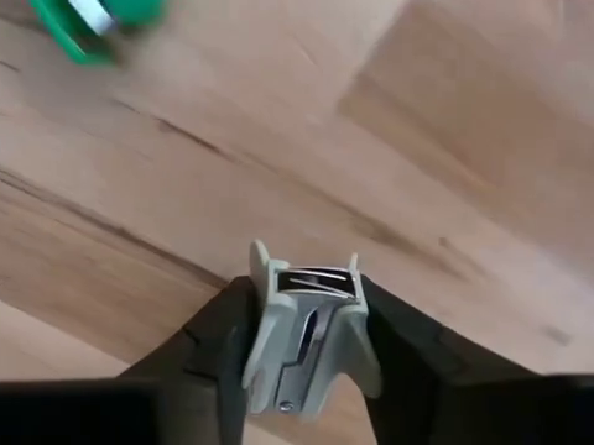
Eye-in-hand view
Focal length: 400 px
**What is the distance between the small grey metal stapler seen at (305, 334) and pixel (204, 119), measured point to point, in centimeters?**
About 6 centimeters.

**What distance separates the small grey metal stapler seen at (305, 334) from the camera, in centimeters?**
About 9 centimeters.

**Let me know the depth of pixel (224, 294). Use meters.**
About 0.09 meters.

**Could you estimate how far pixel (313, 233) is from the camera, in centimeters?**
About 11 centimeters.

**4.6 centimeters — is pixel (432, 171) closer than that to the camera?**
No.

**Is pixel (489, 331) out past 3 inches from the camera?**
Yes.

